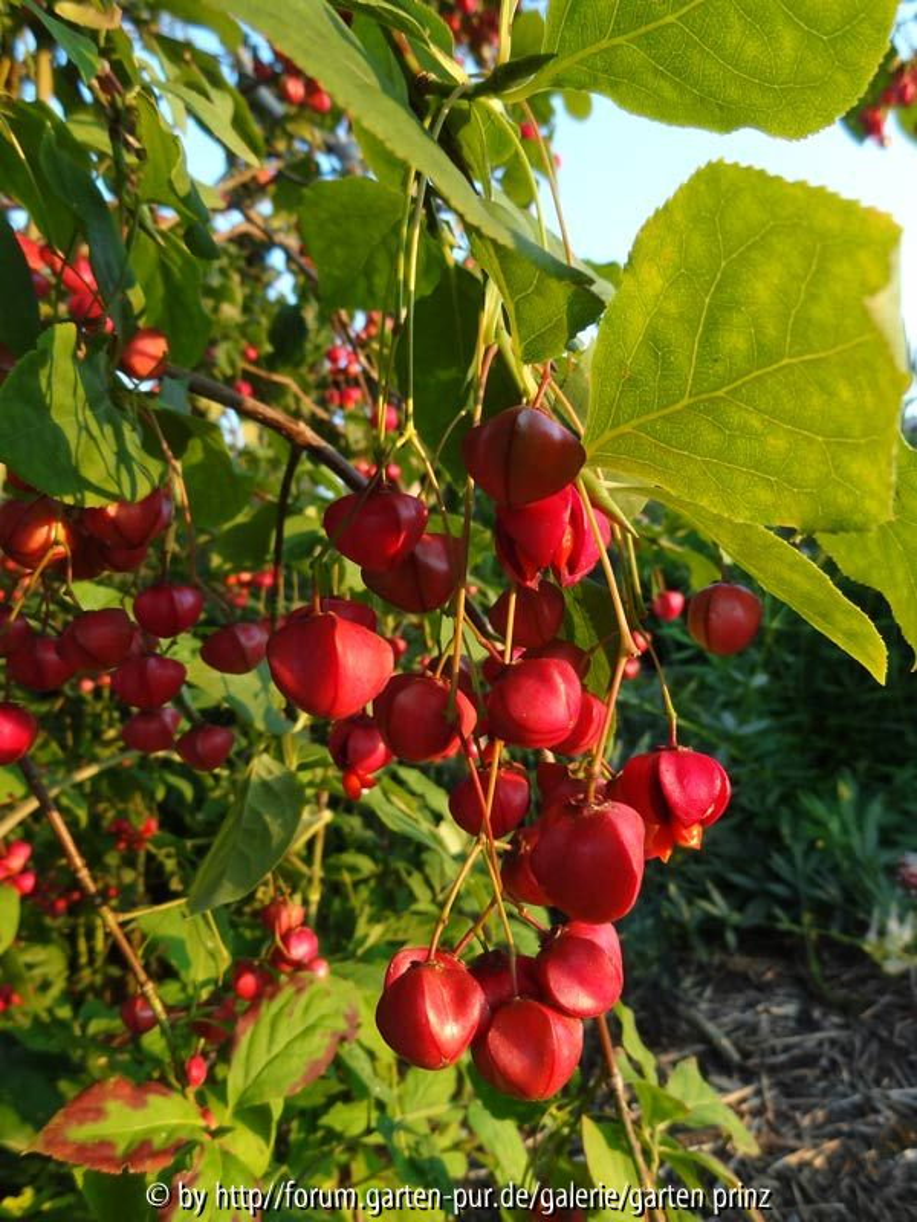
Estimate the distance between the camera and the dark green leaf at x=249, y=836. (in centimeters) A rough figure will do. Number only.
19
Depth reading at the brown branch at x=98, y=898? (in centimeters) A rough figure will do. Number only.
24
What's the range from the camera to the point at x=636, y=315? (in centimeters) A rough figure will do. Number only.
12
what is the distance from camera to the cluster of red fruit at x=242, y=984 minus the distance to the green leaf at x=754, y=356
(in centimeters) A rough figure will do. Number only.
16
From where this photo was taken, how far away is the red fruit at x=590, y=859? (in centimeters) A rough figure will do. Number only.
14
Now find how far the cluster of red fruit at x=242, y=984 is from the point at x=161, y=298. (in centimeters) A rough figure will do. Number only.
15
Now find how far the point at x=720, y=397 is from the dark green leaf at x=249, y=836. (in centimeters) A rough figure will do. Number only.
10
